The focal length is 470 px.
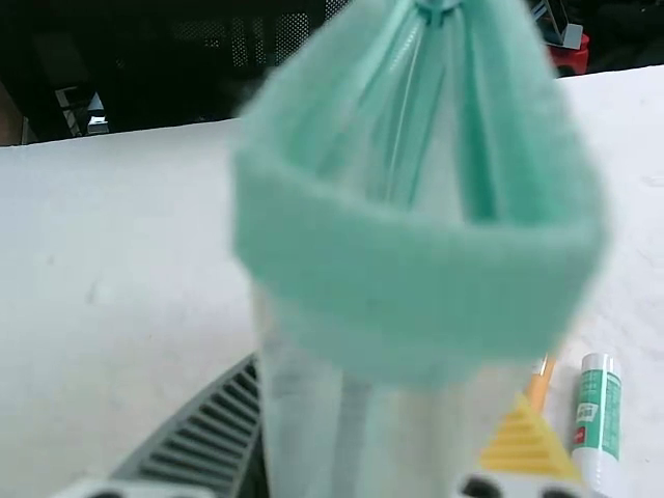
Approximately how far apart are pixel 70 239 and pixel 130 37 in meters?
0.287

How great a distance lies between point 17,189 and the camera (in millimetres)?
376

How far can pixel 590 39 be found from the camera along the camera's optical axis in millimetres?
1598

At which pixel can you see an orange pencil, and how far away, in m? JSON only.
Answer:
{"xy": [540, 378], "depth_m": 0.262}

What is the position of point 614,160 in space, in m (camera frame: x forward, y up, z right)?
(0.430, 0.082, 0.258)

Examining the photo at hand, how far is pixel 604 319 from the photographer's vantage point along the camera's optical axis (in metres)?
0.298

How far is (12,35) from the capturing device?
1.087 metres

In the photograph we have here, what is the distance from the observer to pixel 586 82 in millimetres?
548

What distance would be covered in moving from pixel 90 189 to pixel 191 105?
248 millimetres

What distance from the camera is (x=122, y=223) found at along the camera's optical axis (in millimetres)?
351

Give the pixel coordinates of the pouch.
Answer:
(415, 281)

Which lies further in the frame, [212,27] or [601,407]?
[212,27]

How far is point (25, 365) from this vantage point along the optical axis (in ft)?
0.860

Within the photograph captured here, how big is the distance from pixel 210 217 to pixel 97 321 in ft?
0.366

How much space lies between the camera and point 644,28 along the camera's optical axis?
58.95 inches

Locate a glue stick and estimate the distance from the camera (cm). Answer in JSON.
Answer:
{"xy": [598, 415], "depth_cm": 23.4}

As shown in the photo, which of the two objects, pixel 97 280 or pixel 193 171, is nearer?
pixel 97 280

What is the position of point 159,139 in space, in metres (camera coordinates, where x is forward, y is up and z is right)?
(0.437, 0.102, -0.161)

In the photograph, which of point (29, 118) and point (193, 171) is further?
point (29, 118)

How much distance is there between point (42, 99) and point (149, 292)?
1159 millimetres
